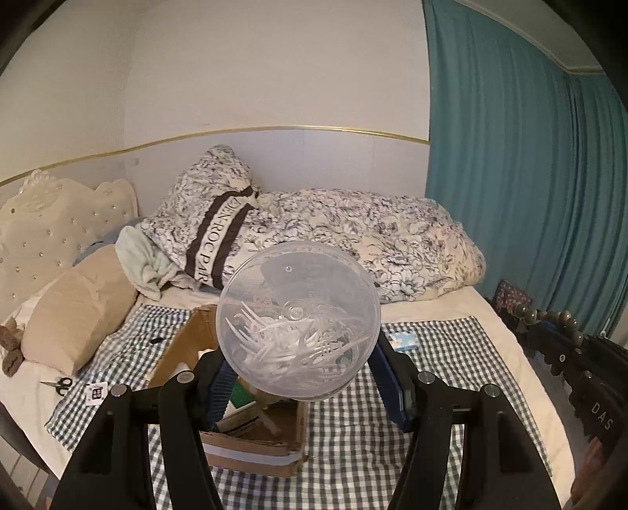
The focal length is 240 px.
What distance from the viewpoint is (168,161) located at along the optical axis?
51.49 inches

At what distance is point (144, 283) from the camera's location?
2.199 ft

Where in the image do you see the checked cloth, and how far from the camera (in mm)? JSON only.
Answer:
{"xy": [451, 373], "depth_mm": 453}

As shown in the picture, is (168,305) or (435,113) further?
(435,113)

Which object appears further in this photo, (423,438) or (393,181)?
(393,181)

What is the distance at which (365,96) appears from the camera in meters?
1.054

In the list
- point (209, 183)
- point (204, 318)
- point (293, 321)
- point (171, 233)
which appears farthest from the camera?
point (209, 183)

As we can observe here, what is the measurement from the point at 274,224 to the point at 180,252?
12.26 inches

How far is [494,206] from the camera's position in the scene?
4.057ft

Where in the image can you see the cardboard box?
[251,439]

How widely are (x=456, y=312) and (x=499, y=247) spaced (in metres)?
1.239

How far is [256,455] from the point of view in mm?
224

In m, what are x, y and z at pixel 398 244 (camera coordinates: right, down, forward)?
(0.326, -0.085, 0.789)

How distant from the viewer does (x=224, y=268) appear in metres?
0.664

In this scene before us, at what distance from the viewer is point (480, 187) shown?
3.935ft

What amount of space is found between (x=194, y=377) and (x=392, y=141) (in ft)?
4.636

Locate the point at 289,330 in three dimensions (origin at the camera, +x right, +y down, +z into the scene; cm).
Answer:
(-0.5, 2.1, 7.9)

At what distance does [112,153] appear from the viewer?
1.162 meters

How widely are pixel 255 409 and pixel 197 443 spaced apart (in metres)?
0.357
